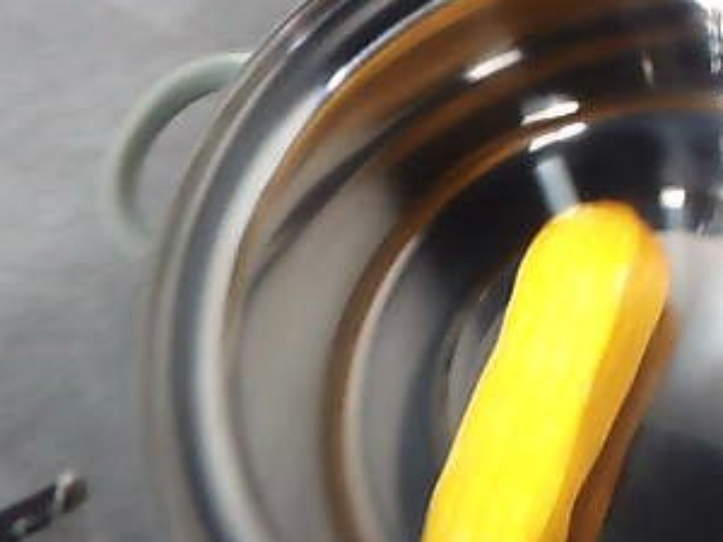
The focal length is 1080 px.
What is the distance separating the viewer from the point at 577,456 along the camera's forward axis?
0.936 ft

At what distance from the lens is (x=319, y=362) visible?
31.8 centimetres

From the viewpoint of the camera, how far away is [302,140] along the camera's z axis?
305 millimetres

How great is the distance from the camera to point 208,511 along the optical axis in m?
0.258

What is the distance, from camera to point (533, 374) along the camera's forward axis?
0.293 meters

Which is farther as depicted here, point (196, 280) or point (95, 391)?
point (95, 391)

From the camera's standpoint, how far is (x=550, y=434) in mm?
285

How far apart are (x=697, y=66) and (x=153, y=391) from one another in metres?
0.178

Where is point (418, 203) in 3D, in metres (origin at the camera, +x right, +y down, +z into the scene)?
(0.018, -0.021, 0.338)

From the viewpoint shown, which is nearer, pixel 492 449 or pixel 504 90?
pixel 492 449

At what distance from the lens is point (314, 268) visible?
1.044 ft

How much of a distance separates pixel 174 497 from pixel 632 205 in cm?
17.2

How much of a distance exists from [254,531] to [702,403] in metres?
0.152

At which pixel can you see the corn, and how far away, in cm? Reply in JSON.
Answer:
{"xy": [536, 434], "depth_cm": 28.7}

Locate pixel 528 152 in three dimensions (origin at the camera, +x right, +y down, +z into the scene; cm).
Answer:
(5.3, -3.8, 34.3)

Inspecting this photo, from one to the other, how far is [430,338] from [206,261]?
0.262ft

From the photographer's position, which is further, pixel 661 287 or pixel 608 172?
pixel 608 172

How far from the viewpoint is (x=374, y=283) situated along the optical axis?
0.334 meters
